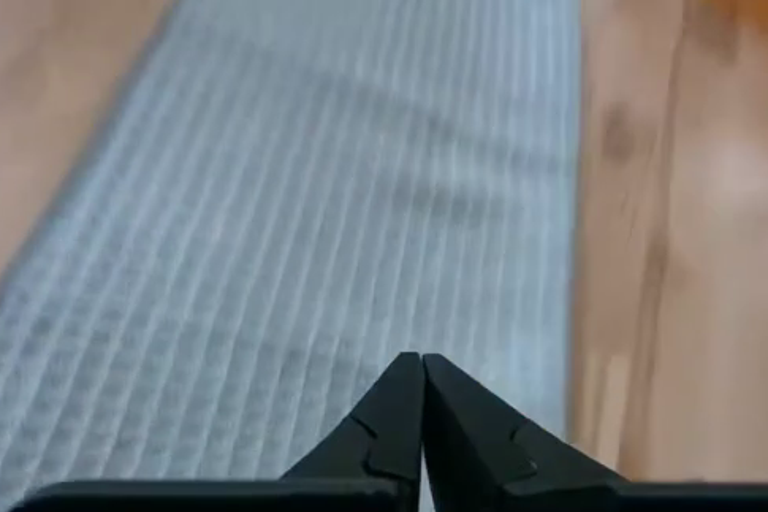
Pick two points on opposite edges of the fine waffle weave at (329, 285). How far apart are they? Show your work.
True span ≈ 19.3 cm
Edges: (2, 285), (567, 285)
Span in pixels = 567 − 2 = 565 px
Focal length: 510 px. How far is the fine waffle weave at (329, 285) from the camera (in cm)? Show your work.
Depth = focal length × true span / span in pixels = 510 × 19.3 / 565 = 17.4 cm
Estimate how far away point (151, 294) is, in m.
0.16
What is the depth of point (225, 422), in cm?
14.9
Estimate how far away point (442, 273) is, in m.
0.19
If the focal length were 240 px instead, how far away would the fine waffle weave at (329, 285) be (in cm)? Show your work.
Depth = focal length × true span / span in pixels = 240 × 19.3 / 565 = 8.2 cm
